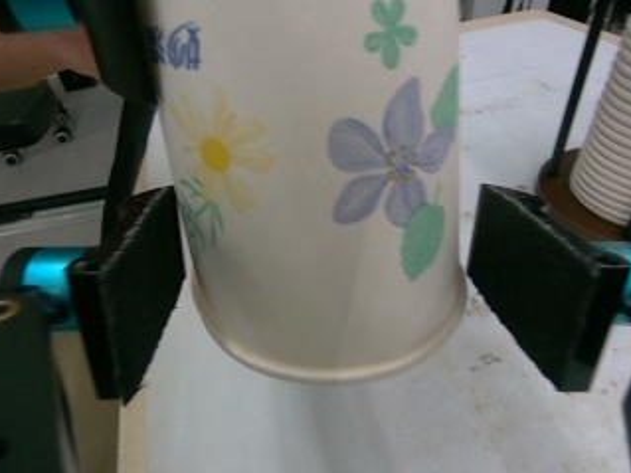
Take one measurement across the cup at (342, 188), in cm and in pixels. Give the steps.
Actual span: about 5.9 cm
Edge pixels: (178, 192), (457, 186)
Span in the image = sqrt((457 - 178)^2 + (192 - 186)^2) = 279 px
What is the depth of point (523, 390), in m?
0.19
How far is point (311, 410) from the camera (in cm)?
19.5
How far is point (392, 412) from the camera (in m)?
0.19
